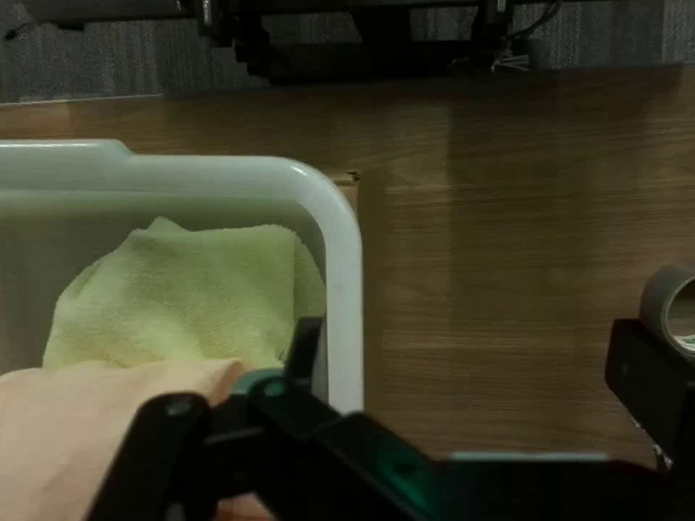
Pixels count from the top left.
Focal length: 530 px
Comparing the table at (517, 239) with the box at (31, 167), the nearer to the camera is the box.
The z-distance from the camera to the spot at pixel (686, 90) is 19 inches.
The estimated depth of the spot at pixel (229, 410) from the camera is 5 inches.
